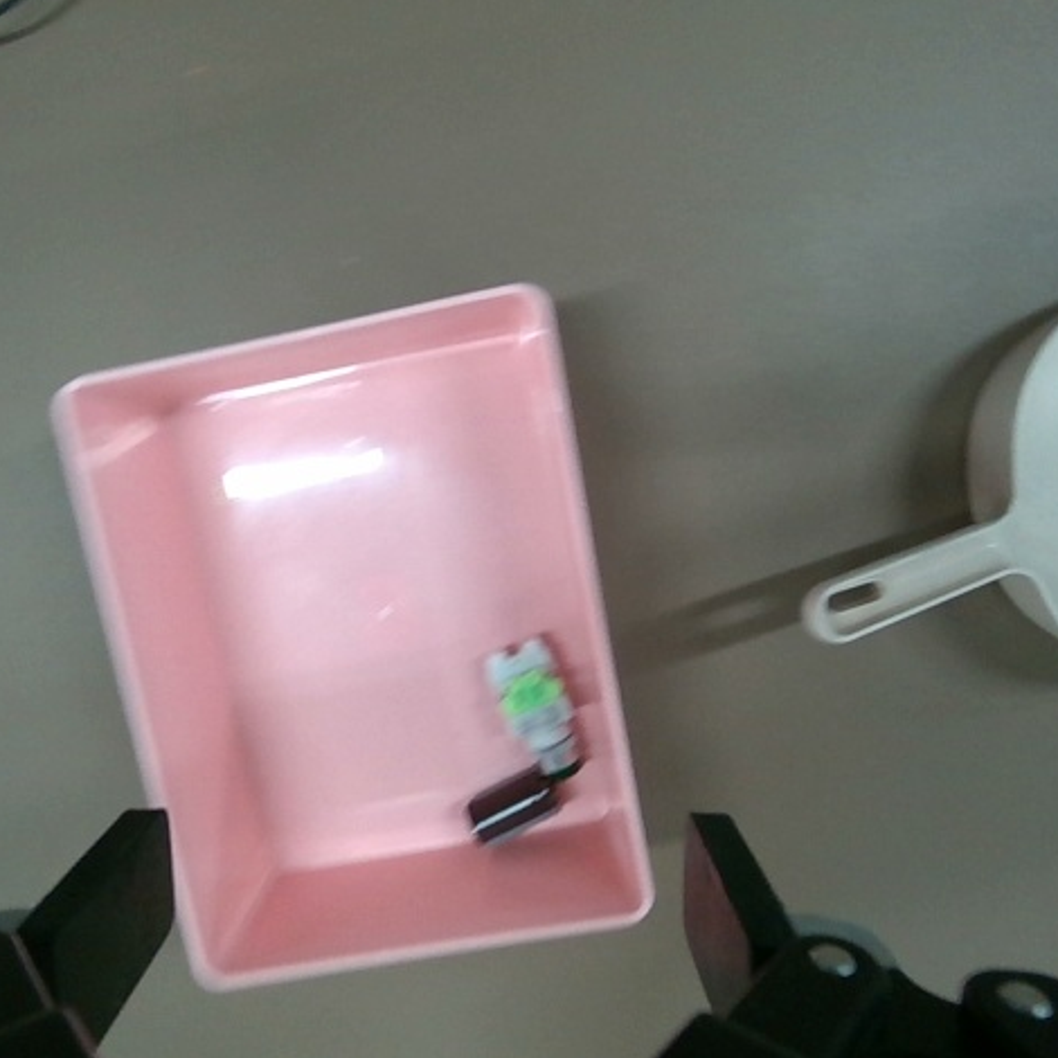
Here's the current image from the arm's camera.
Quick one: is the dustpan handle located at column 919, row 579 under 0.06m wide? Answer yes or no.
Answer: Yes
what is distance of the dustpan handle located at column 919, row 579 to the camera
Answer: Depth: 0.445m.
